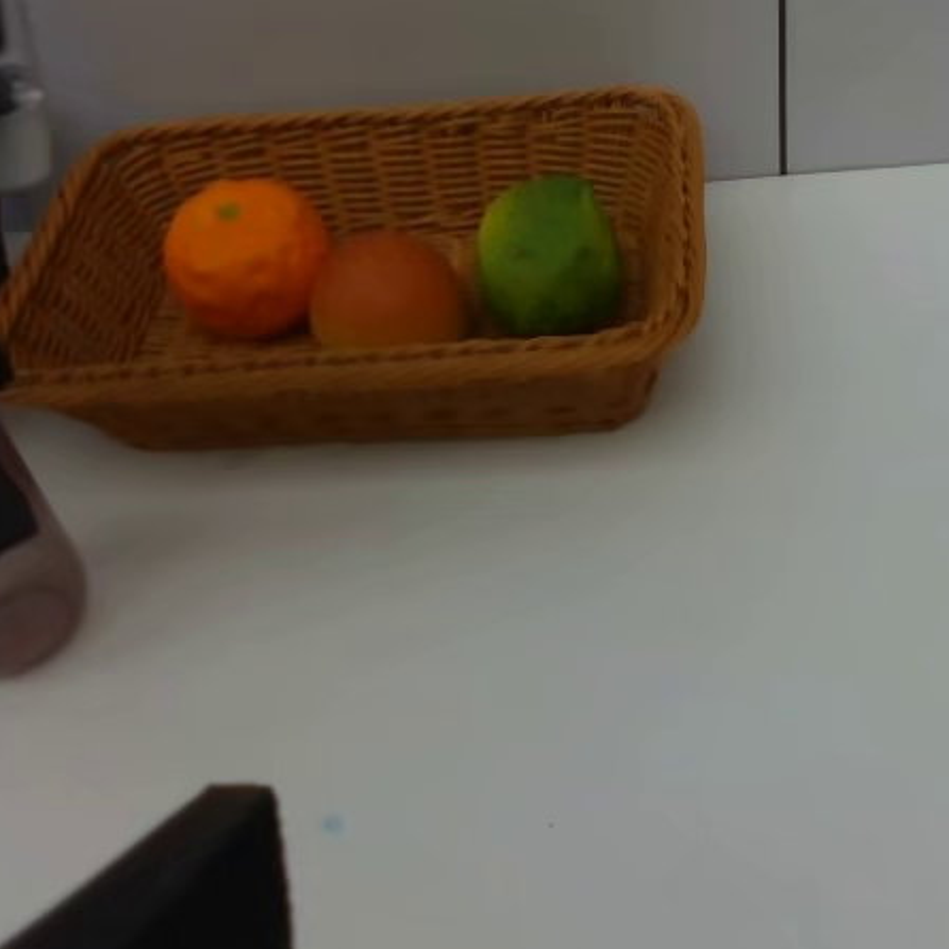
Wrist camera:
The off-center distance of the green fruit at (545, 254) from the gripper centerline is 5.0 cm to the left.
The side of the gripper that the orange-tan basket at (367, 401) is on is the left.
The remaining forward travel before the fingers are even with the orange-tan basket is 39.9 cm.
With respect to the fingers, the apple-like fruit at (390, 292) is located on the left.
